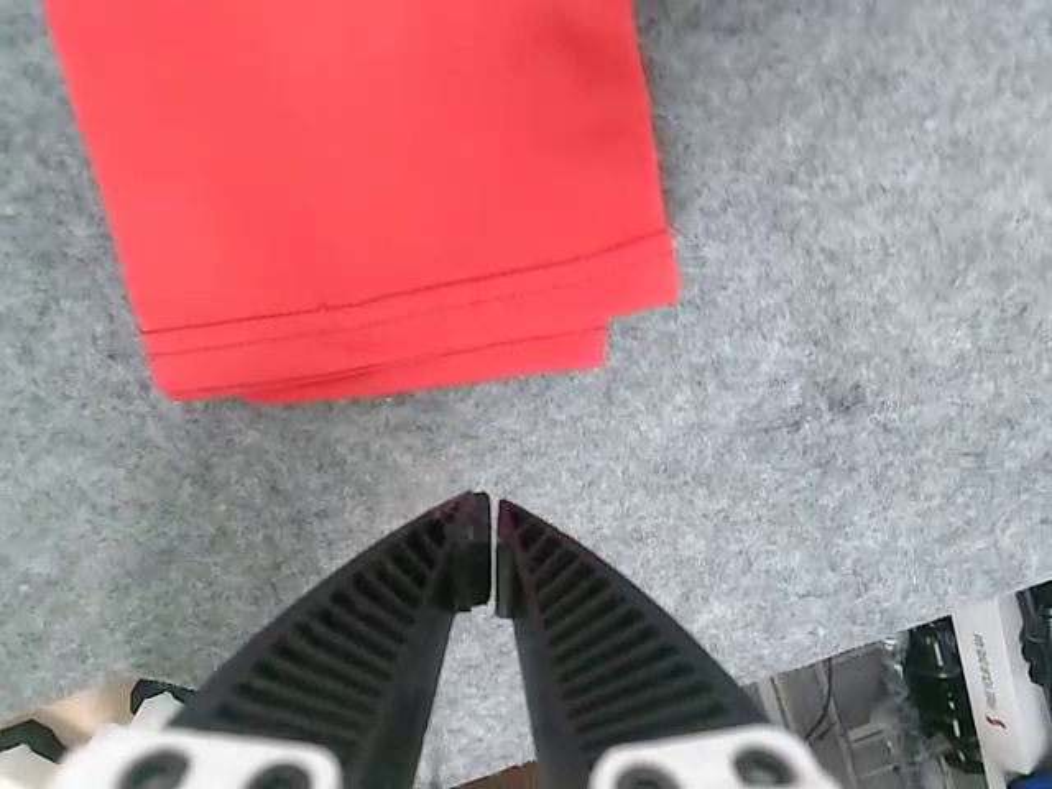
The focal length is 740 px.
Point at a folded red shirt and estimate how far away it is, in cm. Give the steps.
Location: (362, 163)
Edges: (106, 201), (663, 201)
Size in the image = 663 - 106 = 557 px
Actual size ≈ 14.8 cm
Distance from the camera = focal length × actual size / size in the image = 740 × 14.8 / 557 = 19.7 cm
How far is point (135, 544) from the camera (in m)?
0.25
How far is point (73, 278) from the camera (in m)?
0.22
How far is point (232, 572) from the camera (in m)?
0.26
